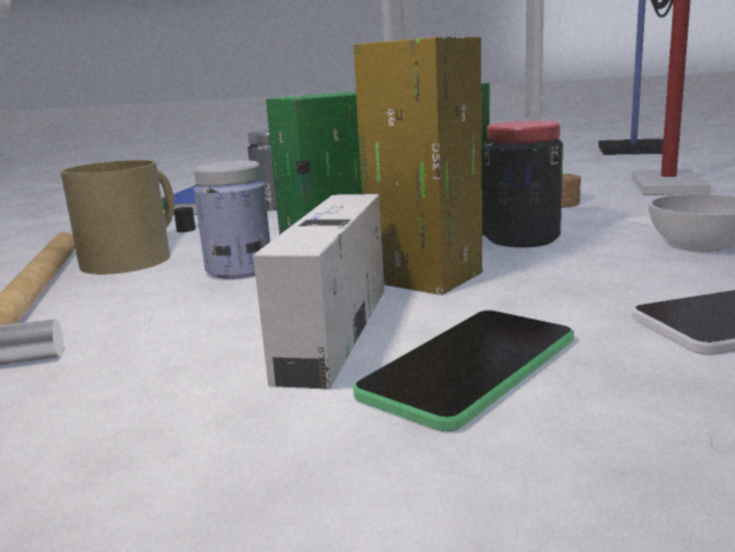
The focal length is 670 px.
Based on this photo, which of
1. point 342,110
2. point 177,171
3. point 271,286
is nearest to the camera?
point 271,286

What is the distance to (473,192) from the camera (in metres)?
0.562

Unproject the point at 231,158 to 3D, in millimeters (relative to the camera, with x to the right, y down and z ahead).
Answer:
(-312, -270, 1531)

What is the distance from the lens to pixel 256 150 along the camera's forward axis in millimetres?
892

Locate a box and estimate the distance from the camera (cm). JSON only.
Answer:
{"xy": [319, 290], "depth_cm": 37.8}

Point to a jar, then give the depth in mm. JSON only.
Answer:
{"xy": [231, 216], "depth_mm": 599}

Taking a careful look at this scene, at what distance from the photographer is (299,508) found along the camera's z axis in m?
0.291

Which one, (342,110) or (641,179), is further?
(641,179)

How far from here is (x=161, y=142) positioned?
6.655 feet

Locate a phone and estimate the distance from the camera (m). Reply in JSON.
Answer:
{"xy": [463, 368], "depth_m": 0.395}

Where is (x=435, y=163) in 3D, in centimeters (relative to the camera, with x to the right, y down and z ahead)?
(5.3, -8.6, 51.3)

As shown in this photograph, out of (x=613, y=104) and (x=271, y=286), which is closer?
(x=271, y=286)

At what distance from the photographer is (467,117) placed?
537 mm

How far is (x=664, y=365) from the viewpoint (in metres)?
0.402

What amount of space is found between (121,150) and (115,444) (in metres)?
1.669

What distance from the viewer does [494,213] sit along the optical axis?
66.8 centimetres

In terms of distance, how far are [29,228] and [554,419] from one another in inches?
31.36

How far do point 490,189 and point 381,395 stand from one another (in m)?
0.352

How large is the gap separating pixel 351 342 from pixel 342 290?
0.044 m

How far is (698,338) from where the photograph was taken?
1.363 feet

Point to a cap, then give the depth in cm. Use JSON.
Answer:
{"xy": [184, 220], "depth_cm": 81.8}
